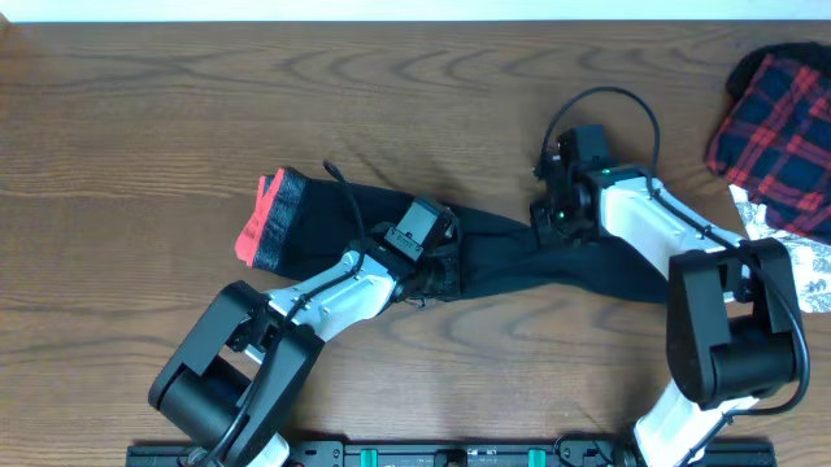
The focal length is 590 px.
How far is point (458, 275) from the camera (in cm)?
80.2
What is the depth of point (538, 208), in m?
0.852
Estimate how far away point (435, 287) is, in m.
0.795
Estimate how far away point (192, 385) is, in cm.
46.0
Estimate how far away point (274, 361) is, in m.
0.453
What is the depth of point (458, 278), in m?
0.802
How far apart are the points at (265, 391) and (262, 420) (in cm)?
2.2
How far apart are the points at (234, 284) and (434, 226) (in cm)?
28.5
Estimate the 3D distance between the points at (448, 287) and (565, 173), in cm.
21.8
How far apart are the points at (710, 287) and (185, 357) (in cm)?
42.2
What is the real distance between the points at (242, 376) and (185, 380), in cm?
4.4
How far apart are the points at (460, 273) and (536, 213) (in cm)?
14.9
